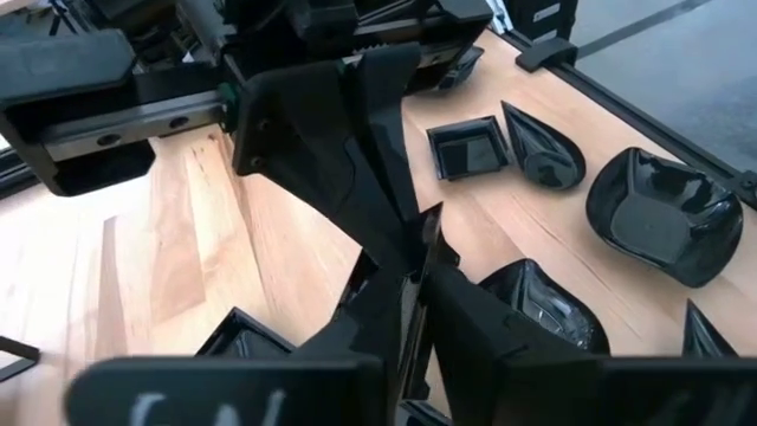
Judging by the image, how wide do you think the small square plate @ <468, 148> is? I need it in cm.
About 6.1 cm.
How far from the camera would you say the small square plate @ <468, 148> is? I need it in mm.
About 336 mm.
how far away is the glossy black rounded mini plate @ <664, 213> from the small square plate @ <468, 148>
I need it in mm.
About 151 mm.
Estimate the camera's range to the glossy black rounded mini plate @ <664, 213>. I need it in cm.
About 25.1 cm.
